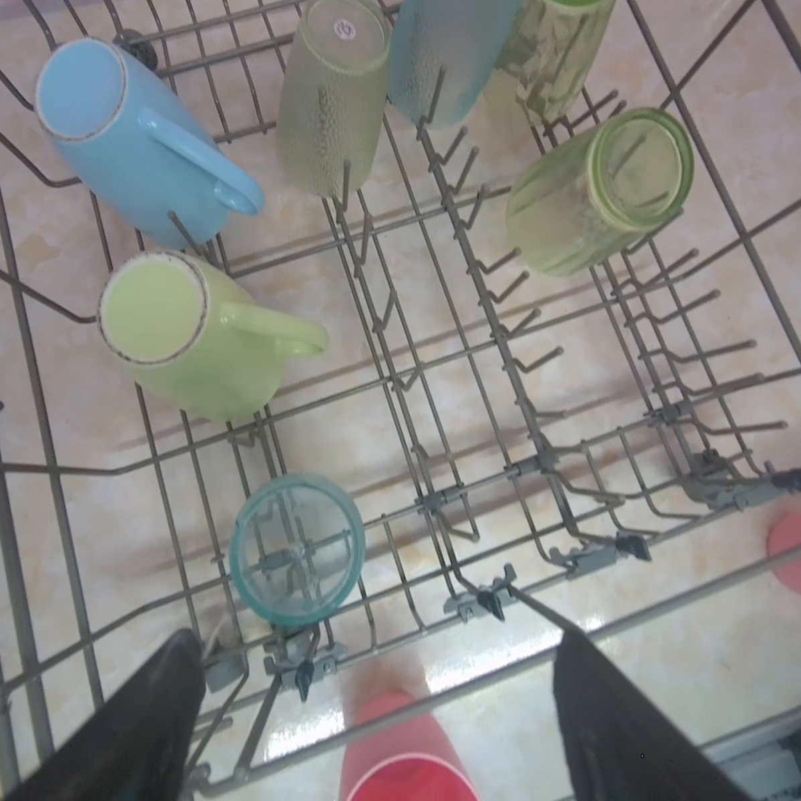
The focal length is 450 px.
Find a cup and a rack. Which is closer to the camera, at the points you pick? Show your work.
Cup: at (125, 135), depth ≈ 24.4 cm
Rack: at (673, 468), depth ≈ 35.1 cm
Depths: 24.4 < 35.1
Closer: cup
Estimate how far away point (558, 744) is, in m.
0.326
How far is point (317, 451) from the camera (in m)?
0.354
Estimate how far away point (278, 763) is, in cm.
17.6
